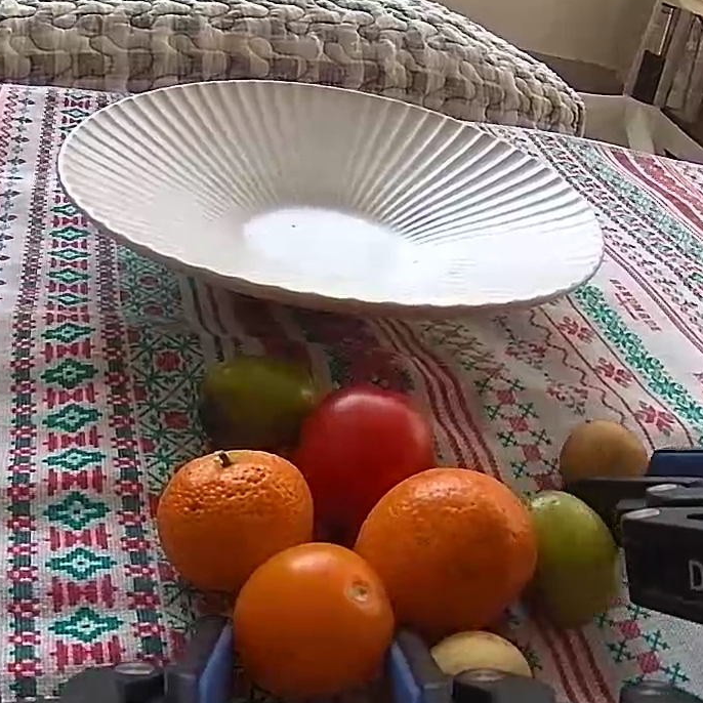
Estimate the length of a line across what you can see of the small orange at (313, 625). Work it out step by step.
Actual span ≈ 3.1 cm
Opposite edges: (291, 549), (333, 694)
Apparent span = √((333 − 291)² + (694 − 549)²) = 151 px
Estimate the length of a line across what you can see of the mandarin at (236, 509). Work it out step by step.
Actual span ≈ 3.5 cm
Opposite edges: (169, 562), (294, 466)
Apparent span = √((294 − 169)² + (562 − 466)²) = 158 px
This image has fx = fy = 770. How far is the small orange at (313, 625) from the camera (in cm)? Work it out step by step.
Depth = focal length × actual span ÷ apparent span = 770 × 3.1 ÷ 151 = 15.8 cm
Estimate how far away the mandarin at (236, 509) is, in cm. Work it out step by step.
Depth = focal length × actual span ÷ apparent span = 770 × 3.5 ÷ 158 = 17.1 cm
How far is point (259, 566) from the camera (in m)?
0.162
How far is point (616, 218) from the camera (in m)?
0.398
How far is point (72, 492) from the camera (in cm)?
19.0
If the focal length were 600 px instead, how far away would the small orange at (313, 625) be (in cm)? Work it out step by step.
Depth = focal length × actual span ÷ apparent span = 600 × 3.1 ÷ 151 = 12.3 cm
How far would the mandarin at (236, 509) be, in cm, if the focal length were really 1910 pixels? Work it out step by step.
Depth = focal length × actual span ÷ apparent span = 1910 × 3.5 ÷ 158 = 42.3 cm
